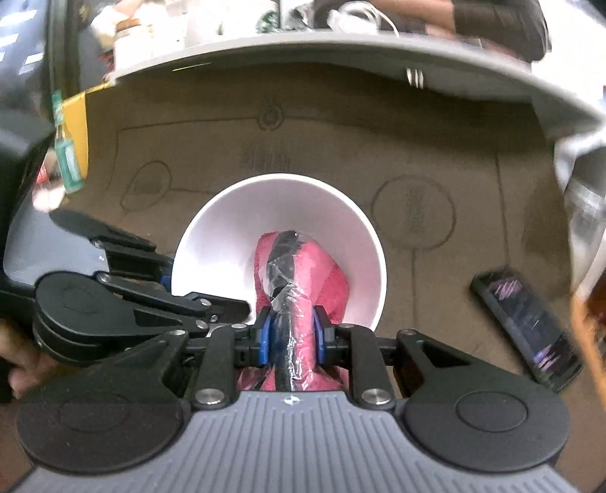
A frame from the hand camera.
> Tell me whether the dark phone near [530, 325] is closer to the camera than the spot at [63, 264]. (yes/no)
No.
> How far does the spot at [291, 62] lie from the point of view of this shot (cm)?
I'd estimate 34.3 cm.
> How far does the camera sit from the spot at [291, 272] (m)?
Maybe 0.136 m.
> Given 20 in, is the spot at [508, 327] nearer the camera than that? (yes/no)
Yes.
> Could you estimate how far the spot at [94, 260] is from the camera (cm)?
Approximately 12.8 cm.
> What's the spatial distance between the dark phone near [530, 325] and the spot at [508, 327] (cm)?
Close to 2.6 cm.
